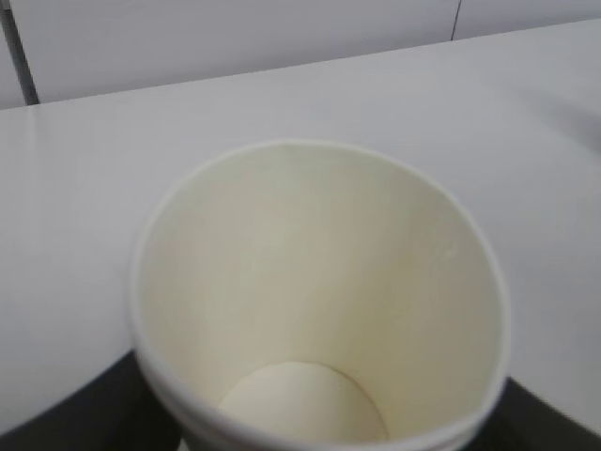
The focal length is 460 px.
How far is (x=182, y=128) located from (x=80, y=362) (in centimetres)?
17.0

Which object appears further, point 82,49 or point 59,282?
point 82,49

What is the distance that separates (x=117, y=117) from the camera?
0.299 metres

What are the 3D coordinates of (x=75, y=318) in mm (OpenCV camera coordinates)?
(-83, 40, 171)

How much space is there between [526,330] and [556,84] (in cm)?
28.0

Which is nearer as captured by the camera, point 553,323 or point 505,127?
point 553,323

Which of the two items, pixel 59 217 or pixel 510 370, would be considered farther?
pixel 59 217

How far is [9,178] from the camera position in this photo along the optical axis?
24.0 centimetres

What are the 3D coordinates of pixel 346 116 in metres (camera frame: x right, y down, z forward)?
(0.032, -0.064, 0.315)

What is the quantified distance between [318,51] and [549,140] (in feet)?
0.673

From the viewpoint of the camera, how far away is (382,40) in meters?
0.440

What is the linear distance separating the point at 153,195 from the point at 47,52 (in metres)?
0.150

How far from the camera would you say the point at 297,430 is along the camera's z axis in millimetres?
140

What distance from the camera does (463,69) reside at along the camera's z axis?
1.307 feet

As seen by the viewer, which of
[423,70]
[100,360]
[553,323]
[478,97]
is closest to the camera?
[100,360]

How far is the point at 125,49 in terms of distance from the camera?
328 mm

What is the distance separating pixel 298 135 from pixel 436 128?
3.69 inches

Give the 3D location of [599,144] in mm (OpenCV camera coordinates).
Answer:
(192, -42, 300)

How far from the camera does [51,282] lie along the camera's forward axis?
184 millimetres

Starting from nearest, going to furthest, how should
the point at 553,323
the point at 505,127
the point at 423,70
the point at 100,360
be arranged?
the point at 100,360
the point at 553,323
the point at 505,127
the point at 423,70

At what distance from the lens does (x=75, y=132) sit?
0.926 feet

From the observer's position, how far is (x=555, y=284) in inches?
7.75

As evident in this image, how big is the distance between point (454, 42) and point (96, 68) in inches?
12.99
